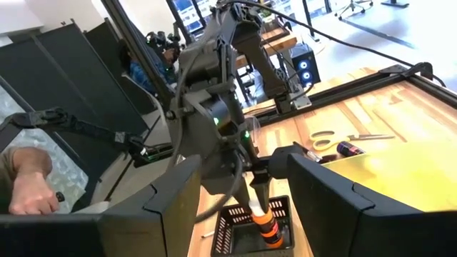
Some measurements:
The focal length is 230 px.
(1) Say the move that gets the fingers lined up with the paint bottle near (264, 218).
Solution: Right: 5 centimeters, then down: 22 centimeters
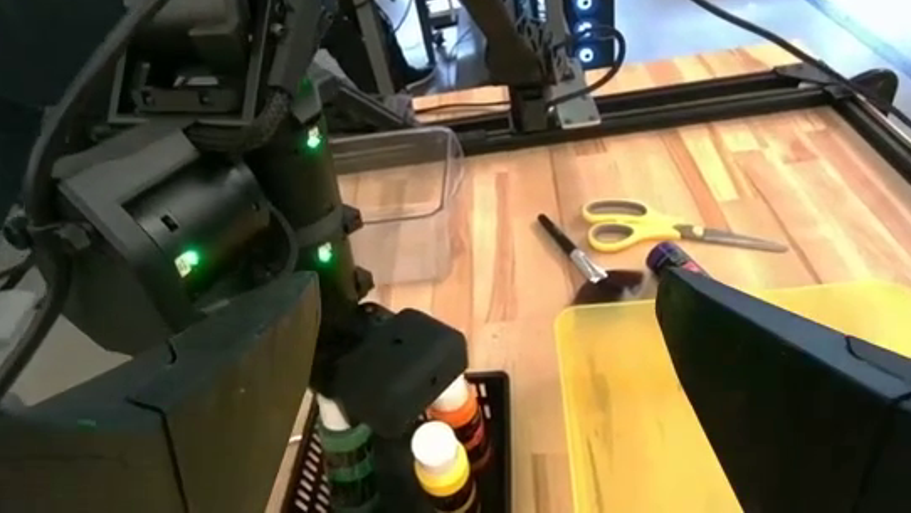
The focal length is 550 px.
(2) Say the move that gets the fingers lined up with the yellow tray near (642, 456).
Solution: Right: 13 centimeters, then down: 25 centimeters
